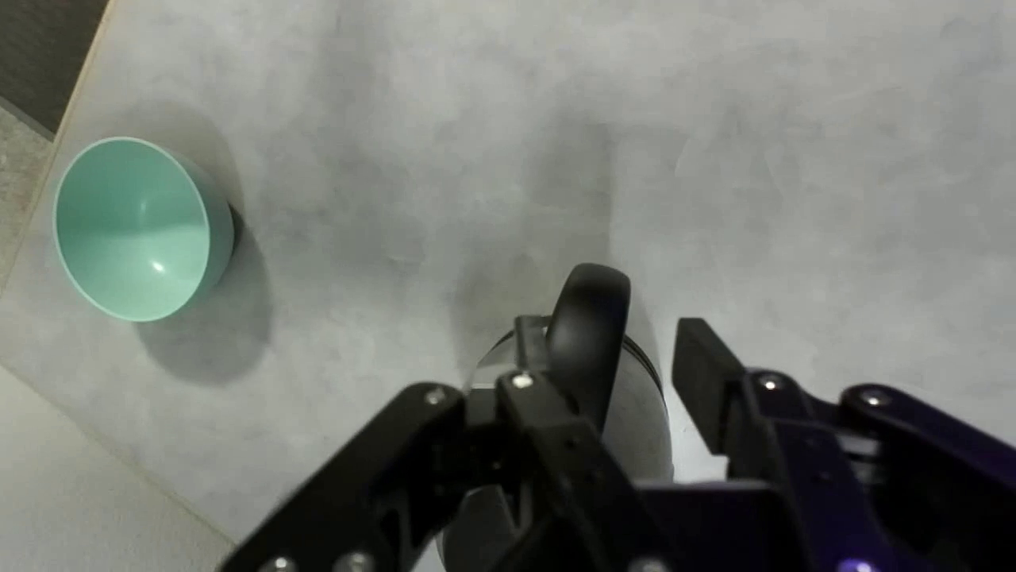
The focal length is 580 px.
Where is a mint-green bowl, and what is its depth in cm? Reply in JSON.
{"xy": [130, 214], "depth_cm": 54.3}
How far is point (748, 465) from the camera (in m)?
0.112
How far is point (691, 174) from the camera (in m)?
0.452
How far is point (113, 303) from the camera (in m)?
0.516
